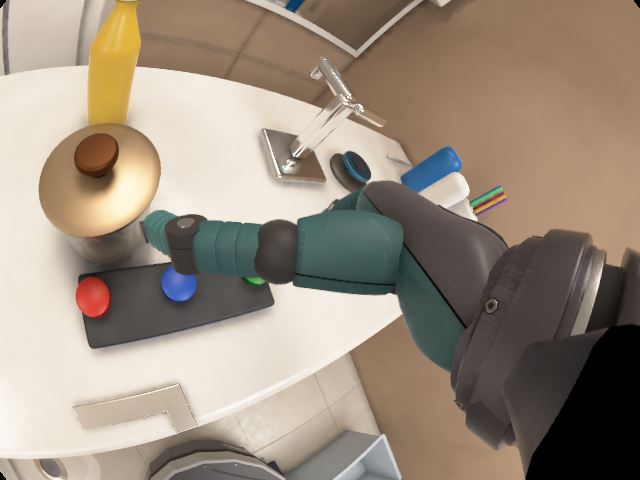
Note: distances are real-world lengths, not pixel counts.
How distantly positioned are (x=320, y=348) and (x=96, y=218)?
328 millimetres

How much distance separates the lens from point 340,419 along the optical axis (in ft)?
3.70

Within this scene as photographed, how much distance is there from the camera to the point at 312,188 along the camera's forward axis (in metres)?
0.47

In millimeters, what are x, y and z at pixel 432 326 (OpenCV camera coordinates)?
(31, 24, 57)

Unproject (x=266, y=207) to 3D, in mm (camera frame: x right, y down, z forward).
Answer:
(-88, -53, 381)

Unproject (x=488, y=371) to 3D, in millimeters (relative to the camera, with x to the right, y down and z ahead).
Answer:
(34, 26, 34)

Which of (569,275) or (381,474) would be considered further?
(381,474)

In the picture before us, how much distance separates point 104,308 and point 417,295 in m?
0.26

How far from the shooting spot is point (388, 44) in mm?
944

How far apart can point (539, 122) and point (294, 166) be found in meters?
0.94

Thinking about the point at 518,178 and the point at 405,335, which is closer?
the point at 518,178

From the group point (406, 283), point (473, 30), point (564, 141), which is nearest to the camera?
point (406, 283)

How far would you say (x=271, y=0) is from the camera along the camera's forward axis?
24.10 inches

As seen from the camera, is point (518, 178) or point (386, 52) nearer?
point (518, 178)

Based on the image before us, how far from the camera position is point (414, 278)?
2.55 inches

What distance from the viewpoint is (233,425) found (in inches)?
31.36

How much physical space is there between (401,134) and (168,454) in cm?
170.0

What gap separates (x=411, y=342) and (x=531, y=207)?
33.04 inches

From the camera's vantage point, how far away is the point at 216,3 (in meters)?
0.56

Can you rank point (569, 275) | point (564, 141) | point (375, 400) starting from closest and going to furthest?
point (569, 275)
point (564, 141)
point (375, 400)

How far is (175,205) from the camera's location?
0.28 m

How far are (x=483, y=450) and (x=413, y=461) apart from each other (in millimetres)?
542

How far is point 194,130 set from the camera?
0.34m
